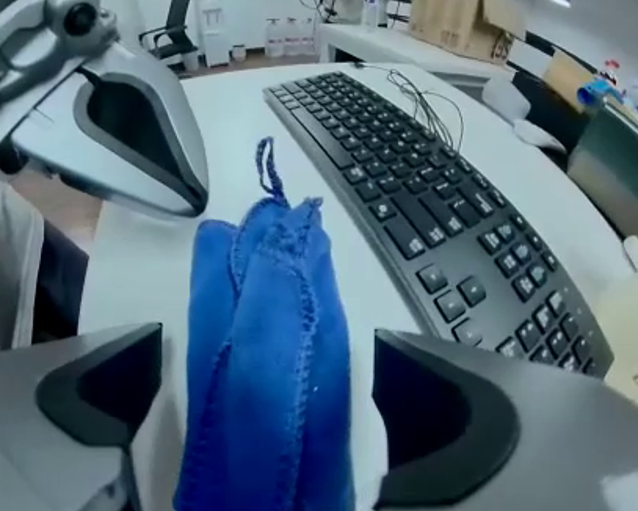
Q1. What distance is the point at (239, 19) from the camera at?
A1. Approx. 1987 millimetres

Q2. depth from camera for the point at (452, 107)
A2. Approx. 335 millimetres

Q3. Judging from the image, how far is the keyboard @ (438, 206) from the point at (342, 41)?
A3. Approx. 917 millimetres

Q4. I want to know how far the keyboard @ (438, 206) is from the camera.
A4. Approx. 170 millimetres

Q5. Given the point at (378, 314) and the point at (90, 110), return the one farther from the camera.
A5. The point at (378, 314)

Q6. How far does the camera sit from the point at (428, 44)?
A6. Approx. 695 millimetres

Q7. How much distance separates the camera from the point at (99, 259)?
A7. Approx. 132 millimetres

